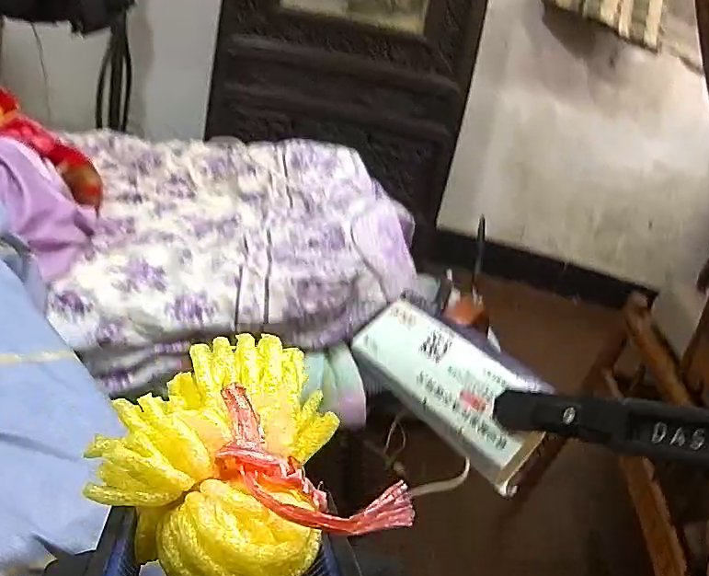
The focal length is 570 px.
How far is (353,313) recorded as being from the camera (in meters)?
0.690

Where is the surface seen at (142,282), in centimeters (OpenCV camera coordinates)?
(-26.0, -1.0, 66.6)

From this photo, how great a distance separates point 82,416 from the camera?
0.958ft

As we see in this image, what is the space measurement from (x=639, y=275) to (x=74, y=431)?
2.013 meters

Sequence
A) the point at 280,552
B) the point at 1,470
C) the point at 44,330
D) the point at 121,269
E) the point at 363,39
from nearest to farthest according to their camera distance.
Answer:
the point at 280,552, the point at 1,470, the point at 44,330, the point at 121,269, the point at 363,39

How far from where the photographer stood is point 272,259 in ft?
2.283

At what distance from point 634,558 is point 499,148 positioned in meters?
1.177

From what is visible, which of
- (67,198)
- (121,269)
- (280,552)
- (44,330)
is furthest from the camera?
(67,198)

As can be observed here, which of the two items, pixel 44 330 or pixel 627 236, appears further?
pixel 627 236

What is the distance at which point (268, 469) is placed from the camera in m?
0.099

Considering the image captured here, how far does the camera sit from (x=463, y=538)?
0.915m

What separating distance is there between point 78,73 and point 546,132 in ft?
4.488

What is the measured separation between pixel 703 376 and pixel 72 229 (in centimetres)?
88.2

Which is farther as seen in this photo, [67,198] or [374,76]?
[374,76]

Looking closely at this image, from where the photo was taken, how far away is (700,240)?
5.978 feet

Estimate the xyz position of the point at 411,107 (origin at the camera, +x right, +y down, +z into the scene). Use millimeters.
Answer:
(152, -437, 1330)

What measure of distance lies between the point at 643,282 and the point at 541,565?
1.335 meters

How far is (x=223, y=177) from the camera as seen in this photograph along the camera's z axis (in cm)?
107.5

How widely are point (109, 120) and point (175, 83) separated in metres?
0.265

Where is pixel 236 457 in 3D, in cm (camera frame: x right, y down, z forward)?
(-2.1, 3.0, 9.7)

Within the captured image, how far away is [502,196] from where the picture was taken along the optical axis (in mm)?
1741

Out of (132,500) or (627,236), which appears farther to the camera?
(627,236)

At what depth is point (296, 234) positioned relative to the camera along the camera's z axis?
71.7 centimetres
